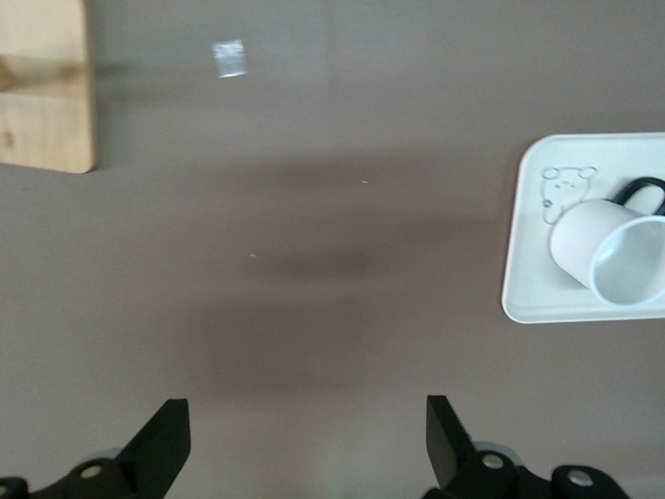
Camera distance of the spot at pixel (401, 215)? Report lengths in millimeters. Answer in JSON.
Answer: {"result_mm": 436}
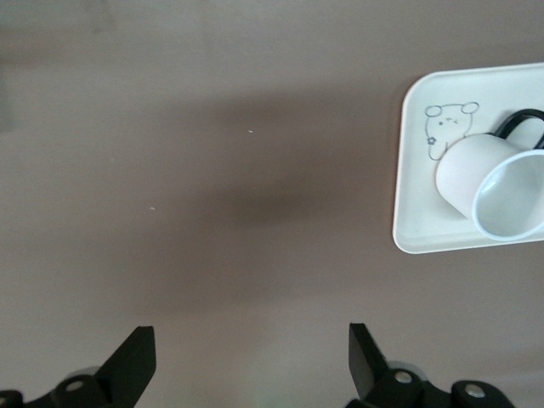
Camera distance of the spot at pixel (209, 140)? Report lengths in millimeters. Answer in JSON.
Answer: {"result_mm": 354}
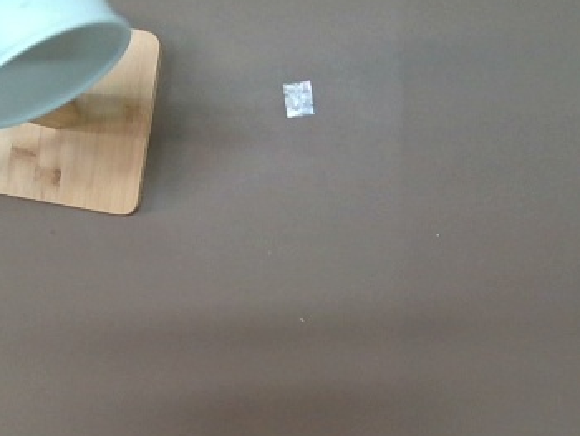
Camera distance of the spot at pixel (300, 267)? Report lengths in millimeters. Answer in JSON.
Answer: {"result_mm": 586}
